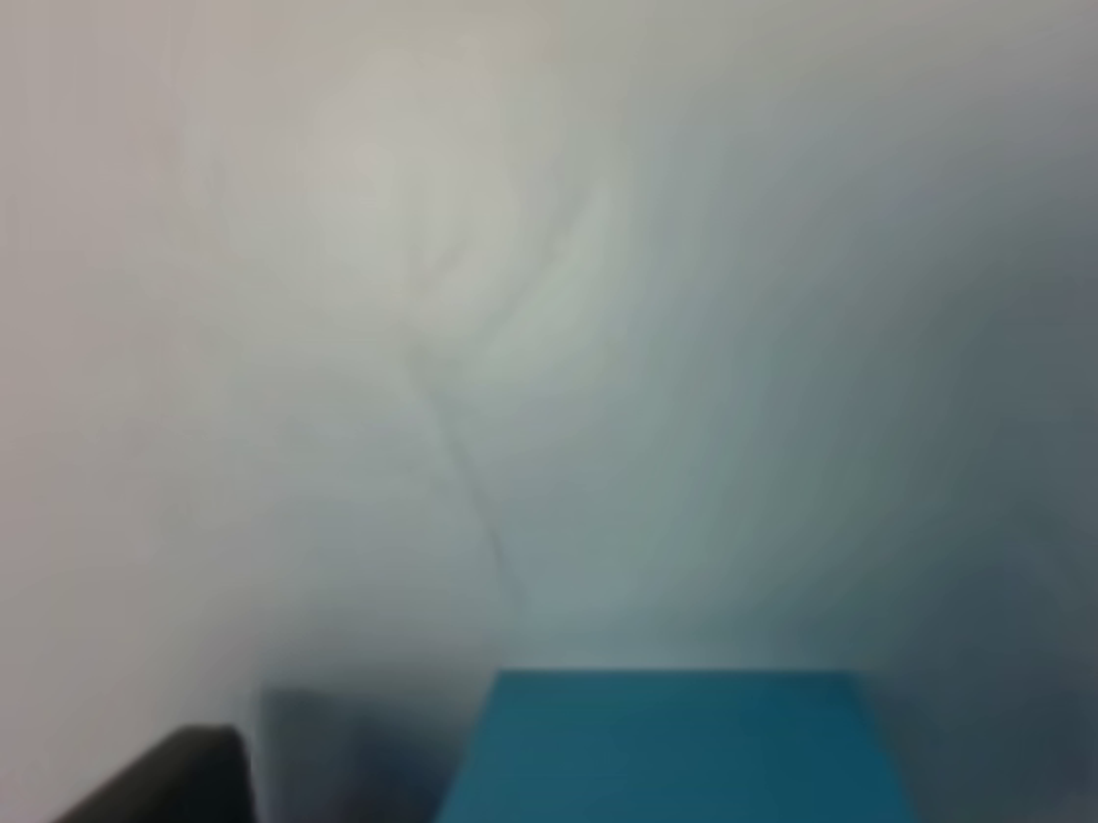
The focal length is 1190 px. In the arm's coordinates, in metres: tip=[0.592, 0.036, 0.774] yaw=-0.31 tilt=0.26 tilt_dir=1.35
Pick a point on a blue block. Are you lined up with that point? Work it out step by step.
Blue block: at (677, 802)
Where the gripper would land: (656, 769)
Gap right in the image ≈ 0.002 m
Gap up in the image ≈ 0.005 m (measured in the arm's xy plane; from this camera angle, the point appears below the landing spot)
Image right, in the arm's axes = (cos(yaw), sin(yaw)) = (cos(-0.31), sin(-0.31)) = (0.952, -0.305)
Image up, in the arm's axes = (-sin(yaw), cos(yaw)) = (0.305, 0.952)
Move = gap right · image right + gap up · image up = 0.002 · (0.952, -0.305) + 0.005 · (0.305, 0.952) = (0.003, 0.004) m
New position = tip + move = (0.592, 0.036) + (0.003, 0.004) = (0.595, 0.040) m
Length of the move = √(0.003² + 0.004²) = 0.005 m
Lined up (within 0.02 m)? 0.005 < 0.02, so yes
